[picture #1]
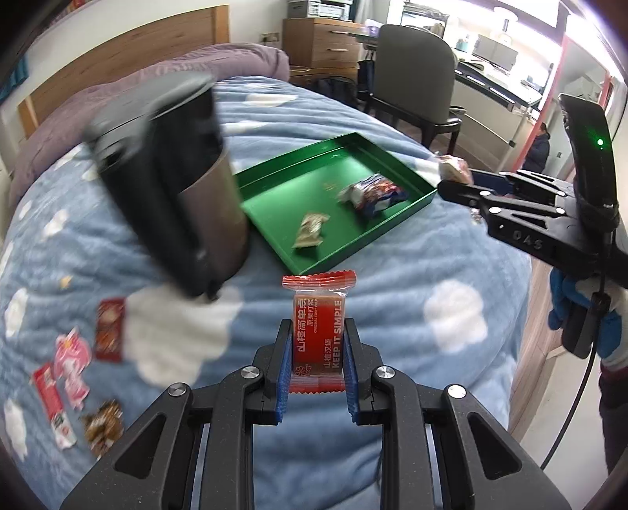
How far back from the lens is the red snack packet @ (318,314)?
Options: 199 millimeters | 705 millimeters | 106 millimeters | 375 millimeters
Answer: 106 millimeters
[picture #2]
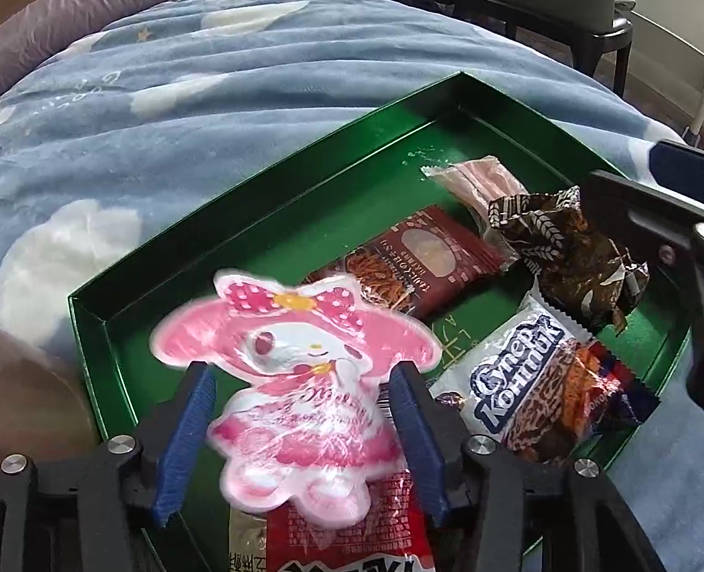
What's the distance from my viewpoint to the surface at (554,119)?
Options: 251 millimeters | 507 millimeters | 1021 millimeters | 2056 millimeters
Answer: 251 millimeters
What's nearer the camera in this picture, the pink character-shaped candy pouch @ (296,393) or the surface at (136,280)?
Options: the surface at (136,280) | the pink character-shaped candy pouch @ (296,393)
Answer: the pink character-shaped candy pouch @ (296,393)
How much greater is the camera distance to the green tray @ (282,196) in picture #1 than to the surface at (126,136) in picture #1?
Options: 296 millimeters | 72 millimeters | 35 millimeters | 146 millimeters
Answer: 296 millimeters
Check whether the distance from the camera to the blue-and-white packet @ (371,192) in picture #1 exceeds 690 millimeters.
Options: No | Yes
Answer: No
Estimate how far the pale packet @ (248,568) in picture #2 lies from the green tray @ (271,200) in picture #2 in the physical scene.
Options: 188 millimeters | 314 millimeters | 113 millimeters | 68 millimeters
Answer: 188 millimeters
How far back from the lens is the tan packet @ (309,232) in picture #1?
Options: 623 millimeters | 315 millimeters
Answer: 315 millimeters
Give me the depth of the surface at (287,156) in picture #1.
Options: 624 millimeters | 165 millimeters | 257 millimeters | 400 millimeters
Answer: 400 millimeters
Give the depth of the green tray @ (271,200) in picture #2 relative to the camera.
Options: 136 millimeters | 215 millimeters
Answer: 215 millimeters
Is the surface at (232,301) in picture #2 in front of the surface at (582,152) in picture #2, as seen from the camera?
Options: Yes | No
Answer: Yes
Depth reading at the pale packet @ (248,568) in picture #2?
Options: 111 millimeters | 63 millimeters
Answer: 111 millimeters
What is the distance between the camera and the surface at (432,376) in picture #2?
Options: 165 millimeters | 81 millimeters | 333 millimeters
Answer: 165 millimeters
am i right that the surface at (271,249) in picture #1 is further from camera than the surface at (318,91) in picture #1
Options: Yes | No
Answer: No
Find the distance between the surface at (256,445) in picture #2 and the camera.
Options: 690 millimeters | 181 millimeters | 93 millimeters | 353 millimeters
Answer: 93 millimeters
